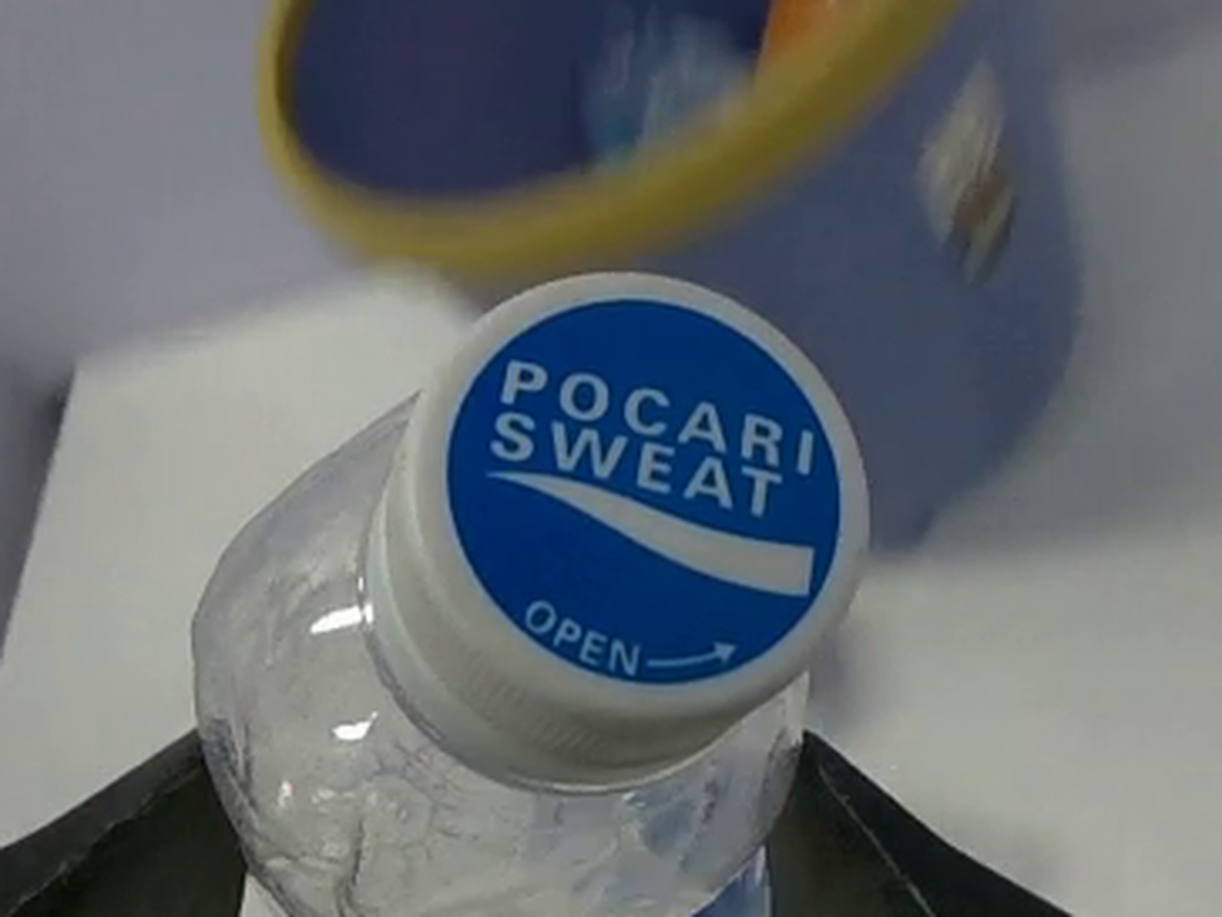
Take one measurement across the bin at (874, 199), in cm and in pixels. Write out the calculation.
Real size ≈ 24.5 cm
Opposite edges: (283, 172), (1059, 172)
Size in pixels = 1059 − 283 = 776 px
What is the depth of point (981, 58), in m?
0.353
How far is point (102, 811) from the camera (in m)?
0.116
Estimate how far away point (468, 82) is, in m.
0.502
